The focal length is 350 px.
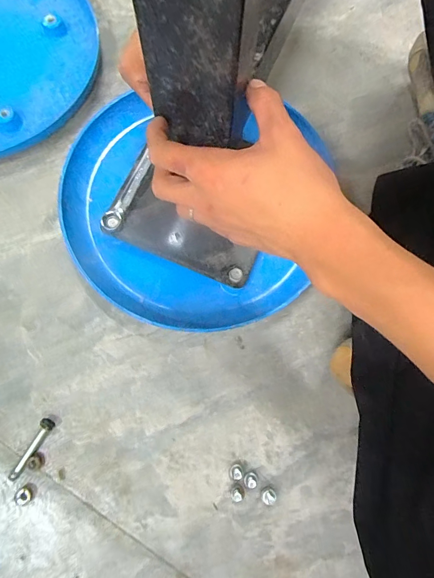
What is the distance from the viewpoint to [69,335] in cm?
36.5

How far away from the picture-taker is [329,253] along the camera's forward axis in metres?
0.192

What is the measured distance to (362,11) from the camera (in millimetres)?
477

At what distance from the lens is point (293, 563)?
327mm

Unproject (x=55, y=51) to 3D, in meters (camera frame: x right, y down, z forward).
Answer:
(-0.200, -0.293, 0.434)

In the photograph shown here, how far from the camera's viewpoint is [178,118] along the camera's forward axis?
24.9cm

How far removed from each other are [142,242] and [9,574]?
32.9cm

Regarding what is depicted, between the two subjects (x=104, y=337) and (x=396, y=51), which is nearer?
(x=104, y=337)

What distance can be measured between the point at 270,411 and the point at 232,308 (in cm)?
11.0

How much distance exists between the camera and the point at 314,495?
0.340m

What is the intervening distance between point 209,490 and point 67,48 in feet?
1.752

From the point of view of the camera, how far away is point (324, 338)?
372mm

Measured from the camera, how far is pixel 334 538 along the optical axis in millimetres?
332

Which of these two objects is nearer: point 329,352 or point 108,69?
point 329,352

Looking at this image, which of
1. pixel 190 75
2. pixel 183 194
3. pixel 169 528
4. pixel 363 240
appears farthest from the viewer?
pixel 169 528

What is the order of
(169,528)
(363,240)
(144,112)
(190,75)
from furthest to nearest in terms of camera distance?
1. (144,112)
2. (169,528)
3. (190,75)
4. (363,240)

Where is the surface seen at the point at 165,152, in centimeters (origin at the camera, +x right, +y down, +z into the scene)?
(-3.3, -8.8, 22.7)

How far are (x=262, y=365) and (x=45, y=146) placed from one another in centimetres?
35.2

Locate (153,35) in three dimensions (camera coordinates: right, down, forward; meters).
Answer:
(-0.035, -0.139, 0.193)

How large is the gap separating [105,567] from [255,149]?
376mm

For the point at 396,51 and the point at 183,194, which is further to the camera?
the point at 396,51

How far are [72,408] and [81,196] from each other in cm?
22.5

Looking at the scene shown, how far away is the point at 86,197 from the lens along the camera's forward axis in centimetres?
39.2
